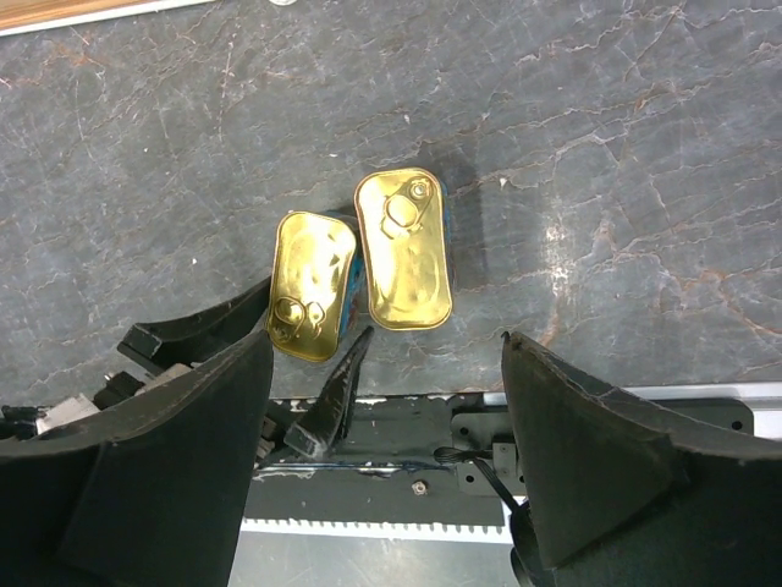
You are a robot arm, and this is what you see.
How far are the tips of the gripper jaws from the gold tin at pixel (400, 204) in cm? Tell me briefly.
Answer: 16.4 cm.
